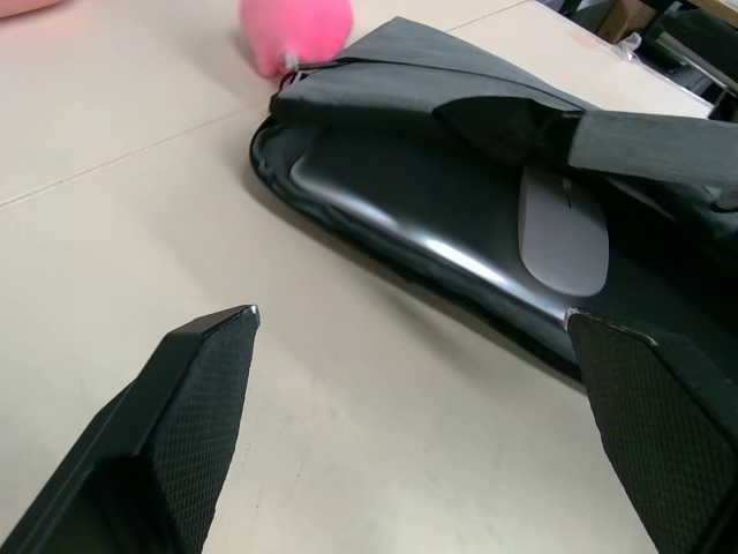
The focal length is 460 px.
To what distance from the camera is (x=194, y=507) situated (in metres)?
0.07

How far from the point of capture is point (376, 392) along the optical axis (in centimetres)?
21.0

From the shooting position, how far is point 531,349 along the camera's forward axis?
242 millimetres

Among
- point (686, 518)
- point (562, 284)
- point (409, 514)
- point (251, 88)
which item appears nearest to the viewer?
point (686, 518)

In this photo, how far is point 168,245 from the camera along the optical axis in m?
0.23

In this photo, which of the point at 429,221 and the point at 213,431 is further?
the point at 429,221

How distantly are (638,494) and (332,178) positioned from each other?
8.58 inches

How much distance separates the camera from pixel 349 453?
0.625 feet

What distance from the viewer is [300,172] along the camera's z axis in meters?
0.26

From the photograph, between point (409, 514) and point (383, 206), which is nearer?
point (409, 514)

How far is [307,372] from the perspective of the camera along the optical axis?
21.0 centimetres

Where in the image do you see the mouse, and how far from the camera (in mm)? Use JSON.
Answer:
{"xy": [564, 231], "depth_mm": 270}

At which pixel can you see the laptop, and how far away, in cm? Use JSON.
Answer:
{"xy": [415, 221], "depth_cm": 25.4}

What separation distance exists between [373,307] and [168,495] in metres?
0.18

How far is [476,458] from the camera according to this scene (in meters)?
0.20

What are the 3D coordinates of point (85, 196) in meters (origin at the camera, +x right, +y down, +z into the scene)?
(-0.155, -0.041, 0.245)

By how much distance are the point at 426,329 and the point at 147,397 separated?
0.608 feet

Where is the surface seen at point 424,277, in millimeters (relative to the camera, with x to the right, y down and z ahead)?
(30, 2, 255)

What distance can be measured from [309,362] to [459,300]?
0.09 meters
